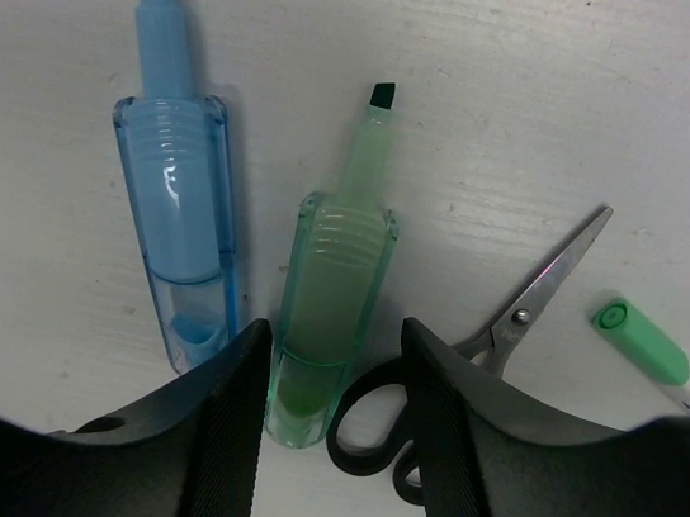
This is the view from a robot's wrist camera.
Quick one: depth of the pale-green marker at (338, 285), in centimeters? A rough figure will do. Depth: 13 cm.
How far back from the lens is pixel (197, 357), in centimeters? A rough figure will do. Looks like 14 cm.
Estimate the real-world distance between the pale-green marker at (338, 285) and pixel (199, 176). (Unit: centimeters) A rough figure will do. My estimate is 4 cm.
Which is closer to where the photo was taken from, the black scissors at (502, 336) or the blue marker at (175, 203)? It's the blue marker.
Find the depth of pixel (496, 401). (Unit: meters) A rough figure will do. Roughly 0.08 m from the viewpoint.
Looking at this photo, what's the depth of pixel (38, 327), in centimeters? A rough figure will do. About 15 cm from the camera.
